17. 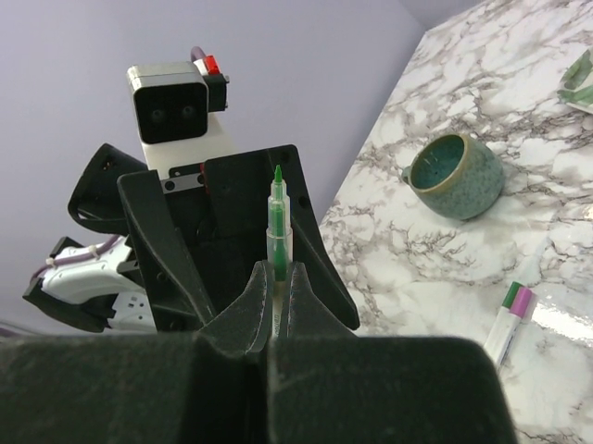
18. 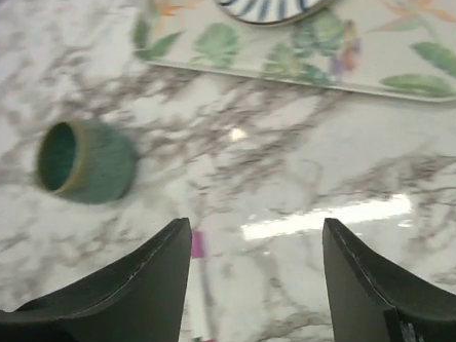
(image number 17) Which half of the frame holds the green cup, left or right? right
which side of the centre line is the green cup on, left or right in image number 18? left
